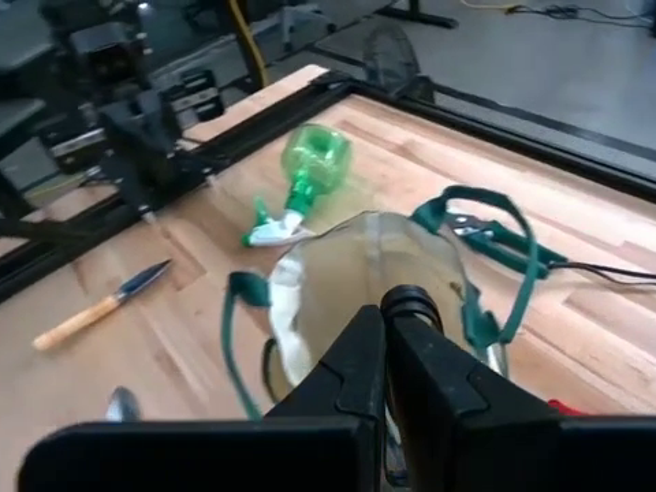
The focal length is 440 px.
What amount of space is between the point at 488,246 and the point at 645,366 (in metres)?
0.177

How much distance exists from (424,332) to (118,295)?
541 mm

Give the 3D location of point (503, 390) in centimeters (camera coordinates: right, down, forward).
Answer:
(2.6, 2.1, 6.3)

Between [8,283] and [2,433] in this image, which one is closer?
[2,433]

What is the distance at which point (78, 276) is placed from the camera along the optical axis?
610 millimetres

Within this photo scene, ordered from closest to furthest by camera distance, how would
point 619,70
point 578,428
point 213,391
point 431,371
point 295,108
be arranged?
1. point 578,428
2. point 431,371
3. point 213,391
4. point 295,108
5. point 619,70

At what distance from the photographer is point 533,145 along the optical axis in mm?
574

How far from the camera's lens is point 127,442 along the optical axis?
3.5 centimetres

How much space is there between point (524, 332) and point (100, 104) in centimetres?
47.1

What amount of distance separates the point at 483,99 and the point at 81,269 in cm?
223.9

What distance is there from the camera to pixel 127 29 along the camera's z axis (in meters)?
0.446

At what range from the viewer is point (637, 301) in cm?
40.4

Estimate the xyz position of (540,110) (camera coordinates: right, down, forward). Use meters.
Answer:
(1.063, -0.680, 2.158)

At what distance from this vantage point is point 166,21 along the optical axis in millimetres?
3967

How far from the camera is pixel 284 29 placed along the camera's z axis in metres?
3.487

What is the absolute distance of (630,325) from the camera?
388 millimetres

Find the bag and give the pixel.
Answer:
(368, 274)
